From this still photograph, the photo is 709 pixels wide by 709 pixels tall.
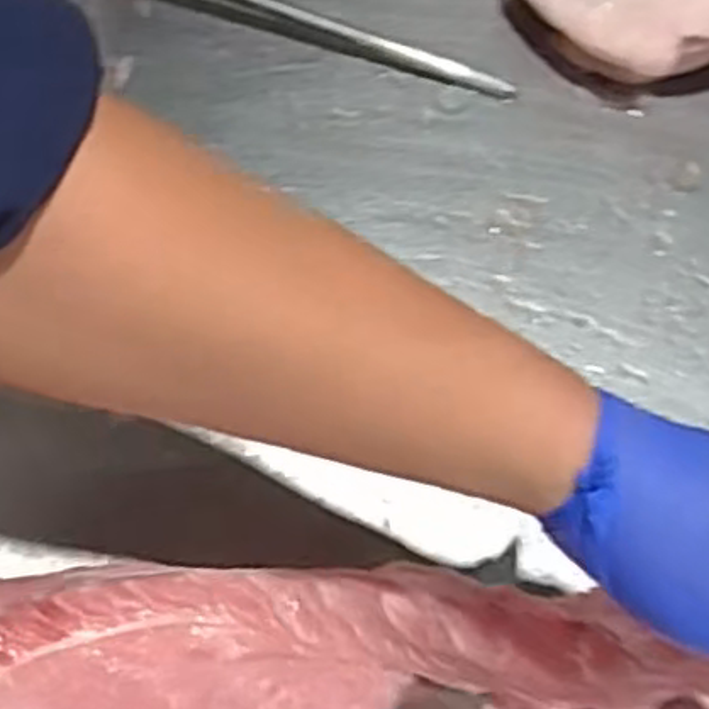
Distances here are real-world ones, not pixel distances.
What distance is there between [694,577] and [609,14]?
1.359 feet

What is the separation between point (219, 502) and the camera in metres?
0.54

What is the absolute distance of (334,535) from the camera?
529 mm

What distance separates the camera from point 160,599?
17.79 inches

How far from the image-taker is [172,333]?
0.989ft

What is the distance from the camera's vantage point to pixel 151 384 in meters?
0.31

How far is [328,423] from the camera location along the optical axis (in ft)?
1.05

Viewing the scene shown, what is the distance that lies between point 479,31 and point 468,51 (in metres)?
0.02

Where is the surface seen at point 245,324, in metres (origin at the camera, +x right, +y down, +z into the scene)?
(-0.031, -0.009, 0.302)

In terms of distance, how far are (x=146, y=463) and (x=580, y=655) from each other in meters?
0.25

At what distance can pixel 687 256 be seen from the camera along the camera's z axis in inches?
24.68

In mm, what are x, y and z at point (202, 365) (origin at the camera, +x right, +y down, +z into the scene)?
(-45, 3, 308)

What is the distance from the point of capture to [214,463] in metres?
0.55

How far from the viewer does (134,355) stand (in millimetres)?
306

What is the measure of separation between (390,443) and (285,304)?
5.5cm

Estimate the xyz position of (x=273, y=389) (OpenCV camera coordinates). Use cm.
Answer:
(-2.4, 1.0, 31.2)
